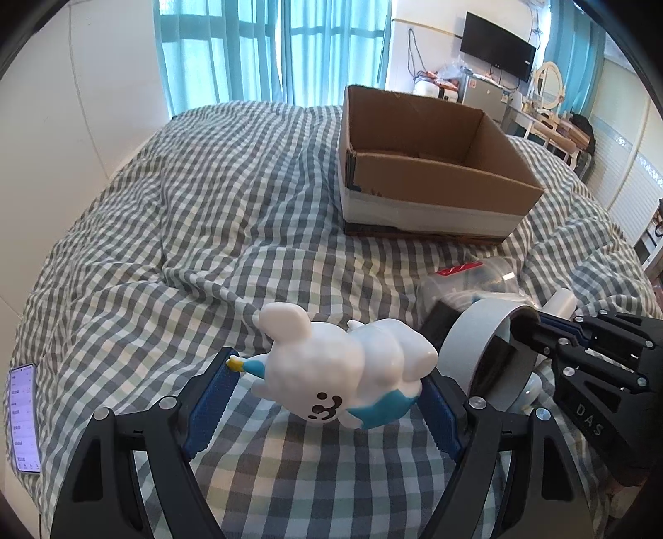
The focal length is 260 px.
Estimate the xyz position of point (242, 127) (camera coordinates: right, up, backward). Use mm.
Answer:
(-148, 295, -398)

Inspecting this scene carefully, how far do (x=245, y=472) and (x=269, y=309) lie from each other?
7.5 centimetres

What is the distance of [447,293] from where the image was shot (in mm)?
189

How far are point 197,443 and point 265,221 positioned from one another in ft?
0.81

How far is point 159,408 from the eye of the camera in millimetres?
63

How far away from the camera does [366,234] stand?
0.27m

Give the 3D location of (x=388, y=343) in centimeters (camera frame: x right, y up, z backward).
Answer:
(2.4, -2.1, -8.8)

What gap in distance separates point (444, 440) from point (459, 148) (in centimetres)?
42.0

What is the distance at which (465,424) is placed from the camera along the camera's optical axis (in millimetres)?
61

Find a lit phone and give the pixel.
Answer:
(25,419)

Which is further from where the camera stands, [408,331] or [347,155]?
[347,155]

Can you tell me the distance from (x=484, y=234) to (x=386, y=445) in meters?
0.25

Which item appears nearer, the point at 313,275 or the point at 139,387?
the point at 139,387

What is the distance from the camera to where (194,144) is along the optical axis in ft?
1.14

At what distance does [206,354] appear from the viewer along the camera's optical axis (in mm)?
177

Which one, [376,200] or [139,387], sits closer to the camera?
[139,387]

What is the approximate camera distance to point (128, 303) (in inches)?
7.24

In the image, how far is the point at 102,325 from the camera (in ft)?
0.51
